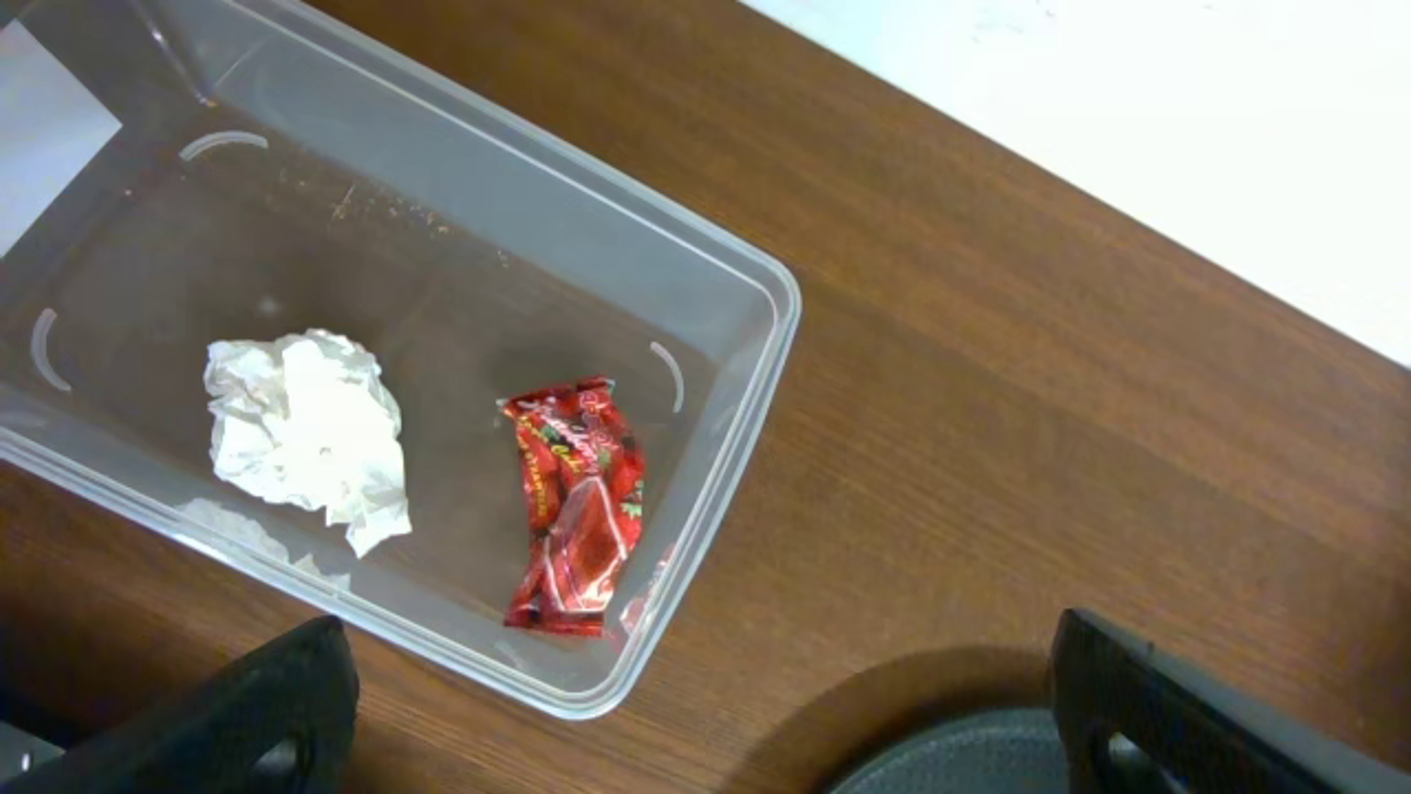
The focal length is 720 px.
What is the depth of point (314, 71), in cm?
30.3
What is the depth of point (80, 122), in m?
0.308
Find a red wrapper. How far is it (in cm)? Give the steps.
Pixel: (580, 453)
Edges: (573, 385), (576, 634)
Span in the image = √((576 - 573)² + (634 - 385)²) = 249 px
Physical span ≈ 10.9 cm
Depth = focal length × physical span / span in the image = 720 × 10.9 / 249 = 31.5 cm
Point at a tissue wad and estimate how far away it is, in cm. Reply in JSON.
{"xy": [305, 448], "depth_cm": 29.4}
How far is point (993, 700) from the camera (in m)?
0.364
